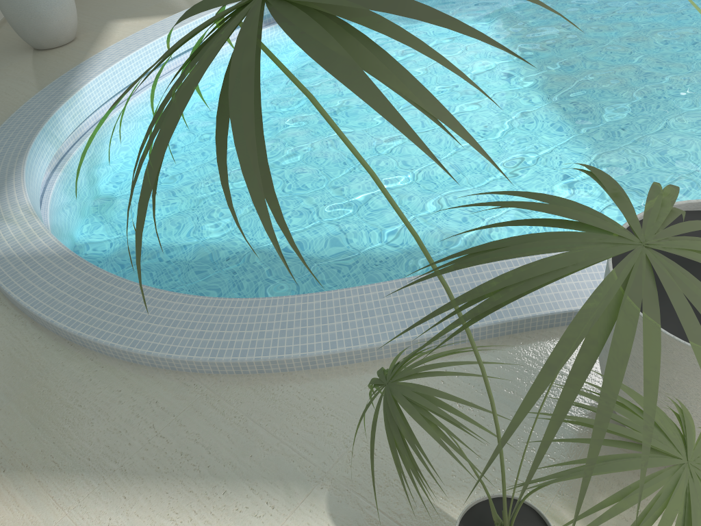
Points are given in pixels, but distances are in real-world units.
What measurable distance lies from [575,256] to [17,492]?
7.14ft

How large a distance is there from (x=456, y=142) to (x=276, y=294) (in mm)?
1705

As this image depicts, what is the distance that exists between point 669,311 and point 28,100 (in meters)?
4.62

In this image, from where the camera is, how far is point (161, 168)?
4225 mm

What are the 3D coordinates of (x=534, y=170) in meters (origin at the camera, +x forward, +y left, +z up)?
(3.66, -1.11, 0.56)

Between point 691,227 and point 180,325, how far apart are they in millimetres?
2169

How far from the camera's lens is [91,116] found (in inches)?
192

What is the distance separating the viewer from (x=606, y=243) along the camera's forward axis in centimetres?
64

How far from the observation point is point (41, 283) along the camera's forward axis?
2851 millimetres

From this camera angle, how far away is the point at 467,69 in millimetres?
4840

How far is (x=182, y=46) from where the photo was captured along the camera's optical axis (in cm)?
550

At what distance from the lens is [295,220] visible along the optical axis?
3565mm

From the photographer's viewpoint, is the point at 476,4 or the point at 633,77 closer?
the point at 633,77

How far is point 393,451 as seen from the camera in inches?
49.7

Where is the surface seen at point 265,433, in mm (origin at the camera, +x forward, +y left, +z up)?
(2169, 305, -608)

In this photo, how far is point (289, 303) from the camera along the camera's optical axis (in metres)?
2.55

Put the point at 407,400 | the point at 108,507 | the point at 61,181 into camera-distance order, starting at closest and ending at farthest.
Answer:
the point at 407,400 → the point at 108,507 → the point at 61,181

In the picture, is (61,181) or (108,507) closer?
(108,507)

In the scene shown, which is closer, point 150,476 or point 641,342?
point 641,342

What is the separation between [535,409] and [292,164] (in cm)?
249

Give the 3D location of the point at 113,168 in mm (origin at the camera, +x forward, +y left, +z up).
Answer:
(4301, 1676, 667)

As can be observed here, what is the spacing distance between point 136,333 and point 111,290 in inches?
13.6

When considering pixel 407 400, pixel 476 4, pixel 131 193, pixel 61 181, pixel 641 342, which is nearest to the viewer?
pixel 131 193
